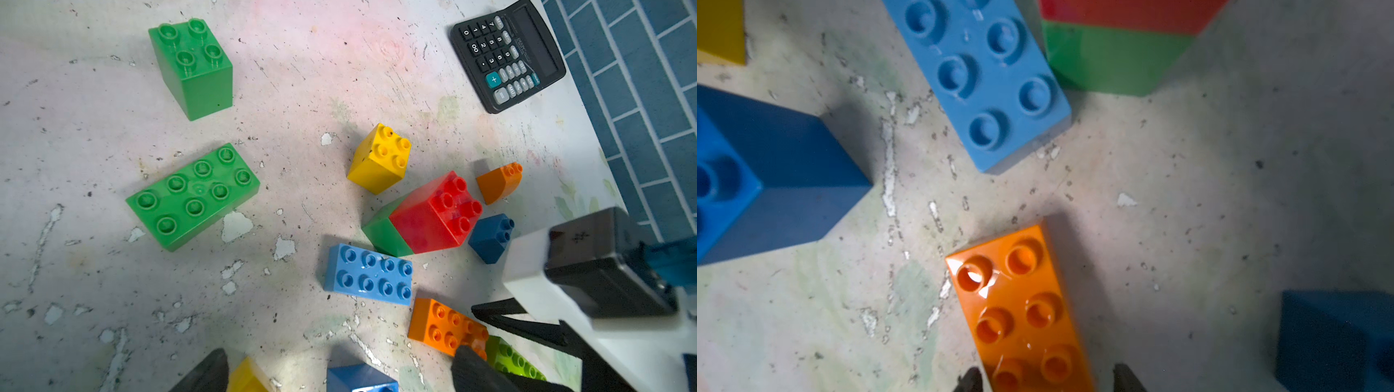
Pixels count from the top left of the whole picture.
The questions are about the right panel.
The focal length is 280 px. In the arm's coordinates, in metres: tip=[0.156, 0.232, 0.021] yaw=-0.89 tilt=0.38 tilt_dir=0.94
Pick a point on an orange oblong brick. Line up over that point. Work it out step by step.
Orange oblong brick: at (1023, 330)
Where the gripper would land: (1043, 378)
Offset right in the image ≈ -0.005 m
Offset up in the image ≈ 0.019 m
Image right, in the arm's axes = (cos(yaw), sin(yaw)) = (cos(-0.89), sin(-0.89)) = (0.629, -0.777)
Image up, in the arm's axes = (-sin(yaw), cos(yaw)) = (0.777, 0.629)
Move = offset right · image right + offset up · image up = -0.005 · (0.629, -0.777) + 0.019 · (0.777, 0.629) = (0.012, 0.016) m
Target = tip + move = (0.156, 0.232) + (0.012, 0.016) = (0.168, 0.248) m
Distance to move = √(0.012² + 0.016²) = 0.02000 m
Lined up before moving (within 0.02 m)? 0.02000 ≥ 0.02, so no
